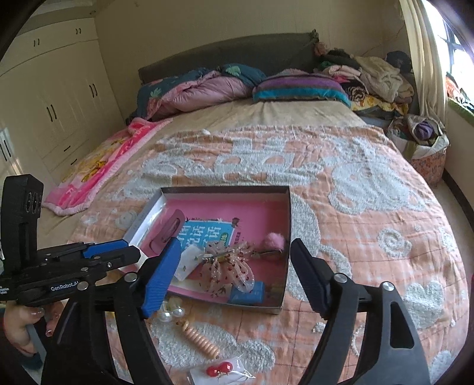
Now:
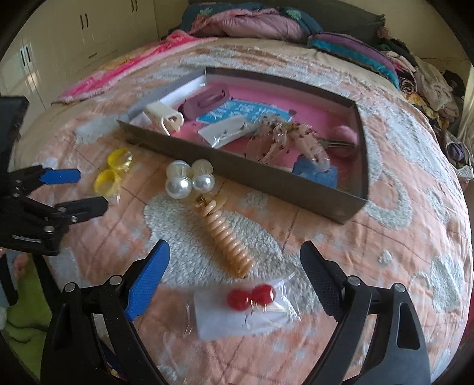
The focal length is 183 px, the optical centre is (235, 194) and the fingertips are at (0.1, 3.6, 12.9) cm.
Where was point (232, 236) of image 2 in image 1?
[203, 338]
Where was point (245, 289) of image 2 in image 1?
[215, 366]
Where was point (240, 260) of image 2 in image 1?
[211, 351]
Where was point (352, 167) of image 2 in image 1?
[284, 266]
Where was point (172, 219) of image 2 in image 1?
[168, 331]
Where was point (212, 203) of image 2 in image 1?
[186, 322]
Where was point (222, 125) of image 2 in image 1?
[182, 258]
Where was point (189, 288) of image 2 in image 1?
[187, 368]
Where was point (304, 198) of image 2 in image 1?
[242, 308]
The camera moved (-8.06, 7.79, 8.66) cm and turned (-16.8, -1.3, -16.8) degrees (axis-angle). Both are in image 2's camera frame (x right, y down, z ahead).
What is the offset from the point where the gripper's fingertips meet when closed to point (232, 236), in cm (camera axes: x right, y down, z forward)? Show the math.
Same point in image 1: (203, 338)
Lens distortion: too large to triangulate
Depth by eye ~ 13.9 cm
Right of the camera = (x - centre x) * depth / focal length = (232 - 235) * 13.9 / 183 = -0.2 cm
Down from the camera = (y - centre y) * depth / focal length = (236 - 194) * 13.9 / 183 = 3.2 cm
Offset = (right, down, depth) - fingertips = (-0.2, 3.2, 13.9) - (0.1, 3.6, 12.9) = (-0.3, -0.4, 1.0) cm
If I closed now, would that point be between the fingertips? maybe
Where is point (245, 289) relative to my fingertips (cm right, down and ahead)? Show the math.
Same point in image 1: (215, 366)
Lens distortion: too large to triangulate
Depth by eye ~ 11.6 cm
Right of the camera ~ 0.7 cm
Down from the camera ~ 6.7 cm
Offset = (right, down, depth) - fingertips = (0.7, 6.7, 11.6) - (0.1, 3.6, 12.9) = (0.6, 3.1, -1.3) cm
If I closed now, would that point be between the fingertips? no
